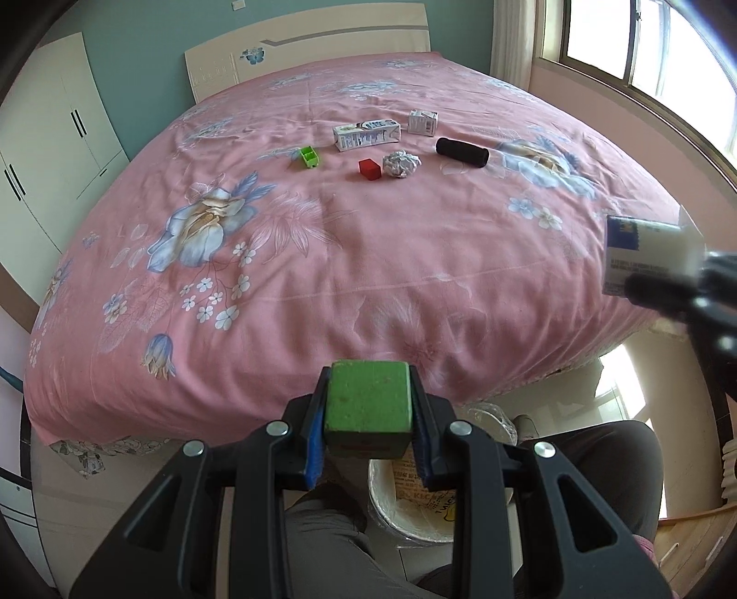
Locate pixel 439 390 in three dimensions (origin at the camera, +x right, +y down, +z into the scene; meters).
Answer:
(0.076, 0.094, 0.299)

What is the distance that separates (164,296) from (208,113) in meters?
1.312

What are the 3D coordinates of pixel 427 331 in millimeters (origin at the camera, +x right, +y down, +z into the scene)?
(54, 24, 268)

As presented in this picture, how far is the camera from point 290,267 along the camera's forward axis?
0.296 metres

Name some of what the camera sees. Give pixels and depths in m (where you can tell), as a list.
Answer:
- yogurt cup (650,256)
- bed (323,258): 0.300 m
- small carton (423,122): 0.465 m
- white bin (417,521): 0.406 m
- crumpled paper ball (402,162): 0.365 m
- red block (370,168): 0.384 m

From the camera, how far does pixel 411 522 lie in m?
0.390

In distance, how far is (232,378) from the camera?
0.827 feet

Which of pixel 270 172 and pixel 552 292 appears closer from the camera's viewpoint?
pixel 552 292

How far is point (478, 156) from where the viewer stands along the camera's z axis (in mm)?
376

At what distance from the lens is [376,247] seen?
30.0 centimetres

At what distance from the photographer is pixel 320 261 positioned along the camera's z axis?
11.76 inches

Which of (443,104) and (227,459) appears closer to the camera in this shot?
(227,459)

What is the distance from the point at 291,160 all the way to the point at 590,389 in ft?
3.479

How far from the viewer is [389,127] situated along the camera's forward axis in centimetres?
44.0

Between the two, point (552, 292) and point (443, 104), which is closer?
point (552, 292)

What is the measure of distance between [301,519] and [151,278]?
1.327 feet

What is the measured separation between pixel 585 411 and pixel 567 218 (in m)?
0.706

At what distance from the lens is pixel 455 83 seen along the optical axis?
790mm
